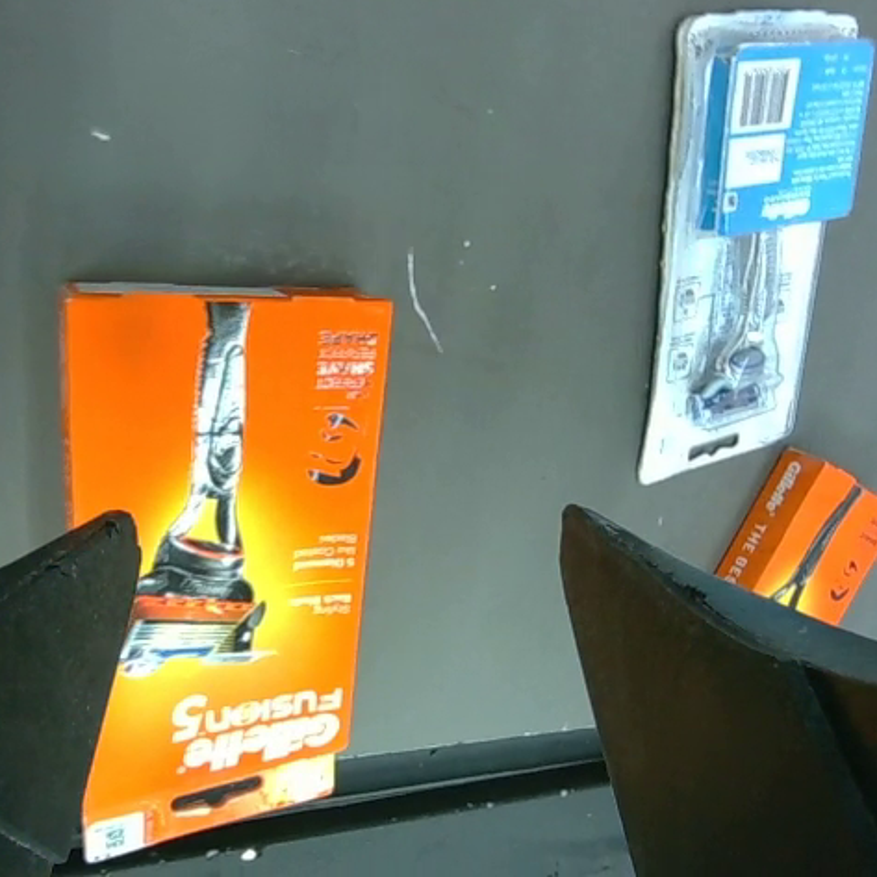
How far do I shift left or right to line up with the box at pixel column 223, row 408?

left: 3.7cm

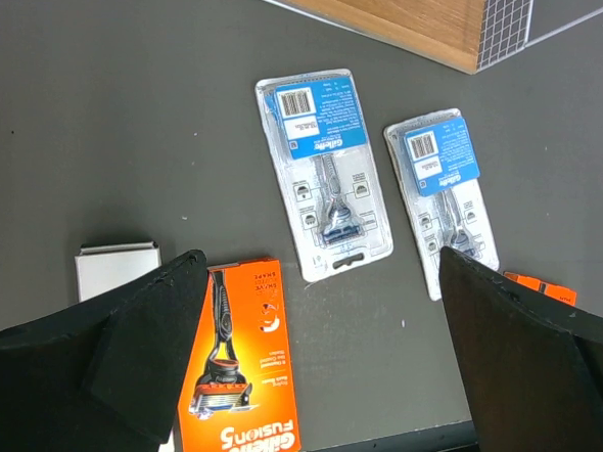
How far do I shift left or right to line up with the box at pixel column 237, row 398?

left: 7.2cm

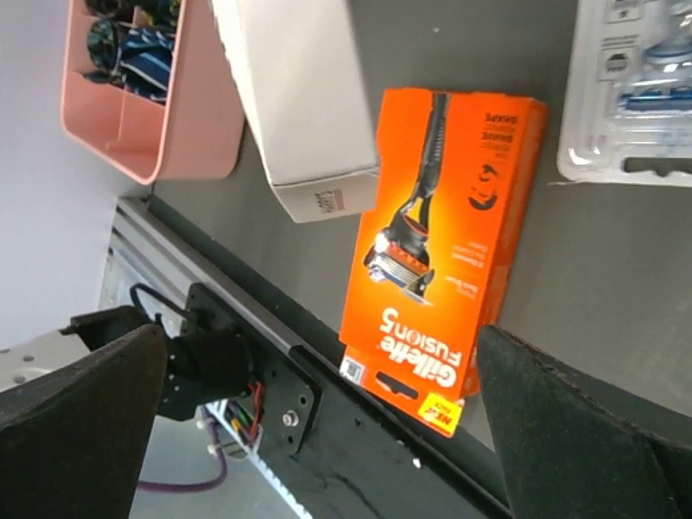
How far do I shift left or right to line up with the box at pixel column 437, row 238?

right: 6.7cm

